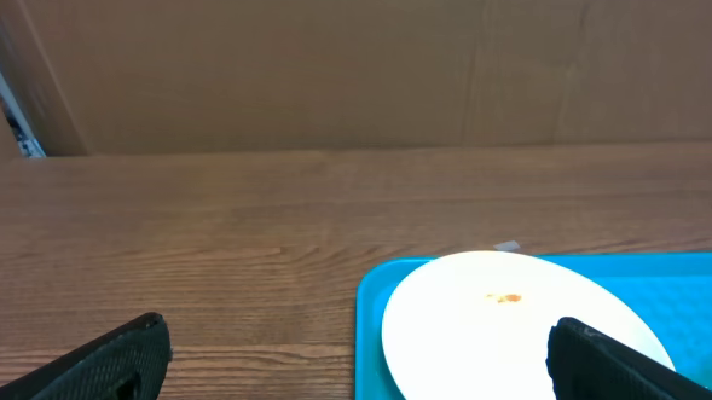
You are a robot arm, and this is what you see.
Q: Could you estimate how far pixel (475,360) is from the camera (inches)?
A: 11.0
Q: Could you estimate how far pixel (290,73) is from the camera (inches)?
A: 22.0
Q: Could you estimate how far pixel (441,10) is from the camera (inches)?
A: 20.2
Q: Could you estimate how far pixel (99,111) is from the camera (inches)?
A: 23.5
